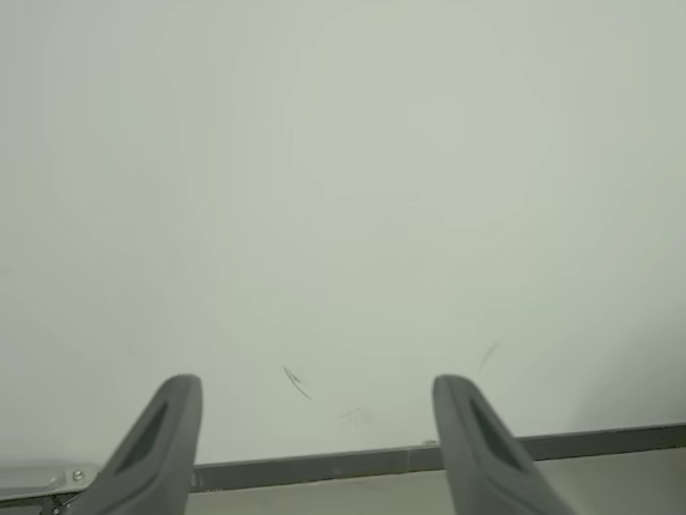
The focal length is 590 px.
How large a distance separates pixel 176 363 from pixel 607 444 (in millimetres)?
663

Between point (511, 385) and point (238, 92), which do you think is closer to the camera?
point (238, 92)

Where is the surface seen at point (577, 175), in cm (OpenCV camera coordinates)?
(27.9, -9.6, 71.4)

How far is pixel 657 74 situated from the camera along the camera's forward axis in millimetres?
680

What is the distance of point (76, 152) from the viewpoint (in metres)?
0.653

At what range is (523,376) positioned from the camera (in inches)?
31.88

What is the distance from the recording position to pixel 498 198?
715mm

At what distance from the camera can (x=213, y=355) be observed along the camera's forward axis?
2.456ft

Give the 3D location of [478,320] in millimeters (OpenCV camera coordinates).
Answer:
(180, 84, 770)

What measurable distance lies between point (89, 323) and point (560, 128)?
2.012 ft

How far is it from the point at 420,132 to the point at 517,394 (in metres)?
0.399

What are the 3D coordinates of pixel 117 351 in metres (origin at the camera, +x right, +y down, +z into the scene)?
(-0.291, 0.121, 0.732)

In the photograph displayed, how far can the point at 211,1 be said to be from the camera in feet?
2.044

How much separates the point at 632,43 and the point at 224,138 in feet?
1.498

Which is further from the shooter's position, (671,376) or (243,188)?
(671,376)

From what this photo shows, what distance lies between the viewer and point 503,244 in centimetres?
73.6

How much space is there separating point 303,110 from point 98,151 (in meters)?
0.230

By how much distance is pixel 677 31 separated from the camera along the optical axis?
666mm

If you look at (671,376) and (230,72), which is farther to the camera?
(671,376)

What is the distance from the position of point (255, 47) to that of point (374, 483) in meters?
0.599

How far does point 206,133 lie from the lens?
0.662 meters
